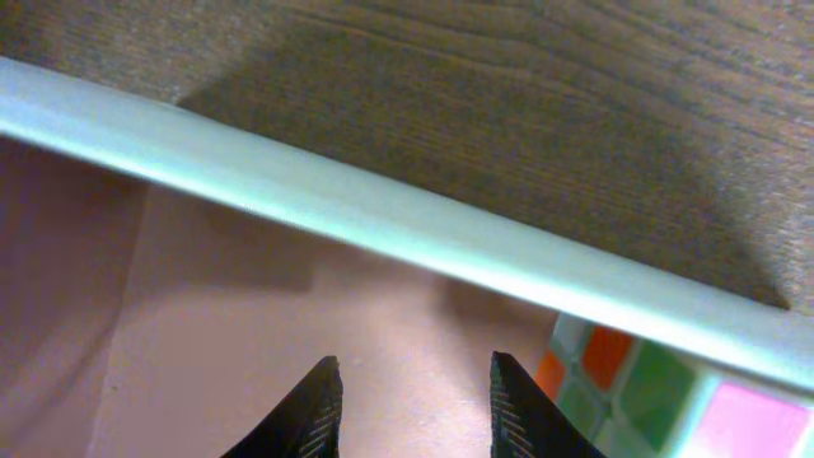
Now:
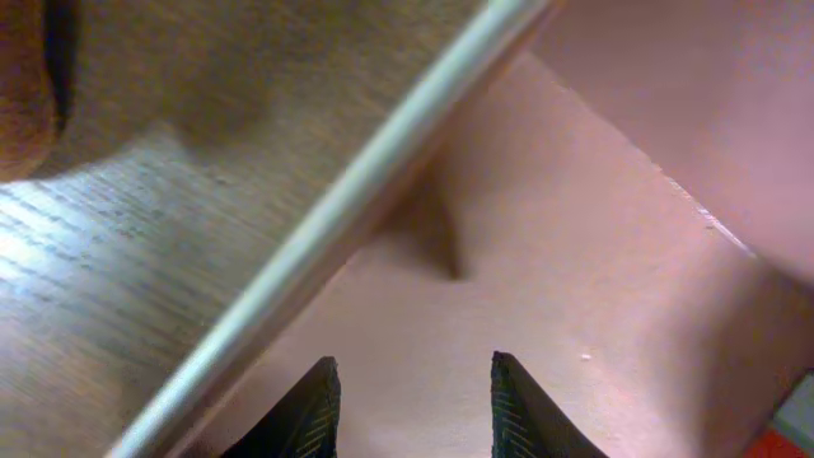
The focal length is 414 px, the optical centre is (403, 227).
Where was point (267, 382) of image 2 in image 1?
out of view
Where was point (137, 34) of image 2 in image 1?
out of view
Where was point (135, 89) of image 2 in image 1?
out of view
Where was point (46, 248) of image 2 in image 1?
out of view
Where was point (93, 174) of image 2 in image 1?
out of view
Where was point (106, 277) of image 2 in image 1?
out of view
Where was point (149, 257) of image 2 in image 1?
out of view
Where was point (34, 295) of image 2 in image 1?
out of view
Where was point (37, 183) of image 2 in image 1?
out of view
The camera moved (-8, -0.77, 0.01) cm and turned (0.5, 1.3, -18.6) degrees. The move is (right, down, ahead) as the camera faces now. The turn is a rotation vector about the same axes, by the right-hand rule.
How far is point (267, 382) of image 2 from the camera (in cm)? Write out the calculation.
Same point in image 1: out of view, so can't triangulate
Estimated depth ≈ 12.6 cm
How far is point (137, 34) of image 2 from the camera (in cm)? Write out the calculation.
Same point in image 1: out of view, so can't triangulate
Estimated depth ≈ 11.7 cm
